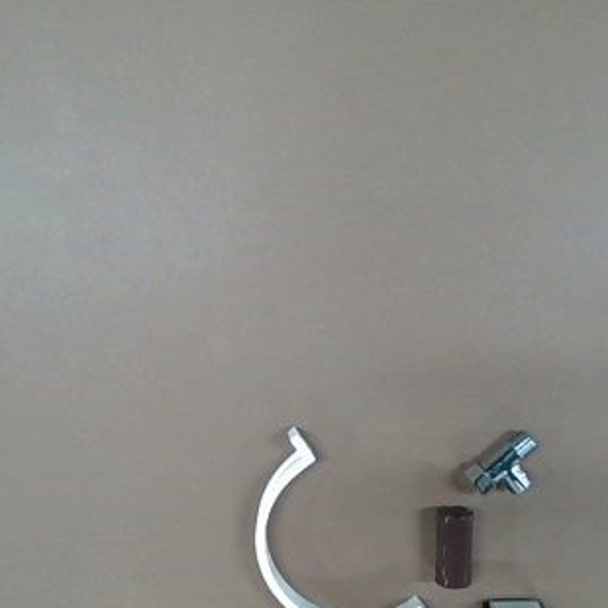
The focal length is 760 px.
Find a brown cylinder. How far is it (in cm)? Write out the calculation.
Position in the image: (454, 522)
Endpoints: (455, 506), (455, 587)
Size in the image = 587 - 506 = 81 px
Real size ≈ 6.5 cm
Depth = focal length × real size / size in the image = 760 × 6.5 / 81 = 61.0 cm
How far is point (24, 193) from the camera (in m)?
0.570
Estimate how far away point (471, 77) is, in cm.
56.5
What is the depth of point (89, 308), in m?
0.586
